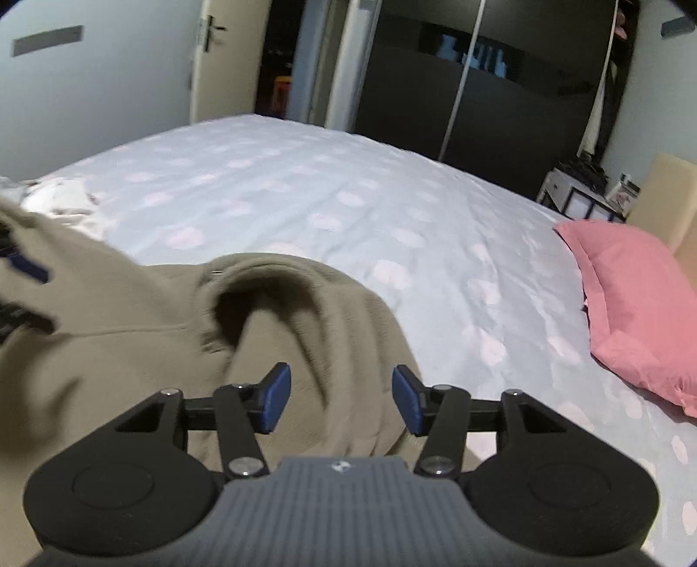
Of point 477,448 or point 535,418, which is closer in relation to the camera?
point 535,418

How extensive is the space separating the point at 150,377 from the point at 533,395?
0.455m

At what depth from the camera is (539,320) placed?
0.509 m

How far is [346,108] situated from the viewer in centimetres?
203.6

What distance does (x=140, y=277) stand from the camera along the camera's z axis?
0.329 metres

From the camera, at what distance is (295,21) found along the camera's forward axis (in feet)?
8.559

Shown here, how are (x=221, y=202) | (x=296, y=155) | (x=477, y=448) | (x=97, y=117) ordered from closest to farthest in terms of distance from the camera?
1. (x=477, y=448)
2. (x=221, y=202)
3. (x=296, y=155)
4. (x=97, y=117)

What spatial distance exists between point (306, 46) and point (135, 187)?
3.231 metres

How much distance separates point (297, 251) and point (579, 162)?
6.189 feet

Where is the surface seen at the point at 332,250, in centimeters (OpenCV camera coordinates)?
(-2.4, -7.4, 54.4)

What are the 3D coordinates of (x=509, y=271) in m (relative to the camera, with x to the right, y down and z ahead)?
(0.339, -0.048, 0.624)

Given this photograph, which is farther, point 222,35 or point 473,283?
point 222,35

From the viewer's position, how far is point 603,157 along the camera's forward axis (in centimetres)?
148.2

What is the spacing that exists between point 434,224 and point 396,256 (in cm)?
20.9

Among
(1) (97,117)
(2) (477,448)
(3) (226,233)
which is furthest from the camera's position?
(1) (97,117)

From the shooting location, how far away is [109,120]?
127.2cm

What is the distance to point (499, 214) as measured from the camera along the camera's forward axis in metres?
0.895

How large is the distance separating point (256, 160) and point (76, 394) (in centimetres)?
77.7

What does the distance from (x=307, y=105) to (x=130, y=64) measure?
224.8 centimetres

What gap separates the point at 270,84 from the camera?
3104 millimetres

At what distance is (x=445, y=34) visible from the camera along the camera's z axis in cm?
154.0

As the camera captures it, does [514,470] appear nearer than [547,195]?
Yes

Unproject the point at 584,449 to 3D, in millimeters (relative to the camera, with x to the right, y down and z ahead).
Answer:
(53, 34, 52)
